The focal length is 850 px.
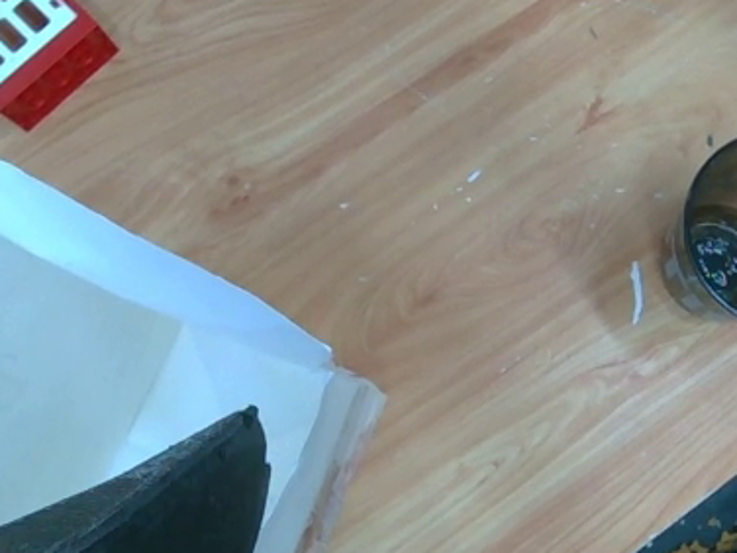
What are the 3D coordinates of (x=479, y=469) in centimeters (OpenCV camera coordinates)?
(5.7, 10.0, 43.1)

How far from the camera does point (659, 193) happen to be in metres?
0.45

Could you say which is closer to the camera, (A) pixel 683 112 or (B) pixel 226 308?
(B) pixel 226 308

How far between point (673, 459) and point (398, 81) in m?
0.25

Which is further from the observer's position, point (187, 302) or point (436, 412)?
point (436, 412)

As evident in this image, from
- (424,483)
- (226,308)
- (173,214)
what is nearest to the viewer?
(226,308)

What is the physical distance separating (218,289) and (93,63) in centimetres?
32.9

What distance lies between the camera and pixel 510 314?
0.44 metres

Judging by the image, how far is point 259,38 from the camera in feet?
1.56

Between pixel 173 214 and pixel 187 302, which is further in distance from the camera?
pixel 173 214

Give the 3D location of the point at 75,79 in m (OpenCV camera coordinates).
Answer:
(-0.146, -0.099, 0.469)

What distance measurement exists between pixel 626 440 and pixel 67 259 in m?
0.31

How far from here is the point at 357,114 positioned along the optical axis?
1.525 feet

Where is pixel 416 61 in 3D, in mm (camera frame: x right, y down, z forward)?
(28, -115, 468)

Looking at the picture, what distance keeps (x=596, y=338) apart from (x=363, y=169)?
152 mm

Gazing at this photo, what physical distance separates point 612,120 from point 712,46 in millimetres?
74

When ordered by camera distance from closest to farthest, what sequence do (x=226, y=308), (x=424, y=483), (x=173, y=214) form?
1. (x=226, y=308)
2. (x=424, y=483)
3. (x=173, y=214)

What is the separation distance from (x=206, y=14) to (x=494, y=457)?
27.9cm

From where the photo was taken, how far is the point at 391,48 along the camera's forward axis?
1.540 ft

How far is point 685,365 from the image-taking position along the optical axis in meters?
0.43

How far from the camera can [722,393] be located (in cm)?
42.8

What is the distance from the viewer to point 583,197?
450 millimetres

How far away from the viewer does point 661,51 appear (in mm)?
460
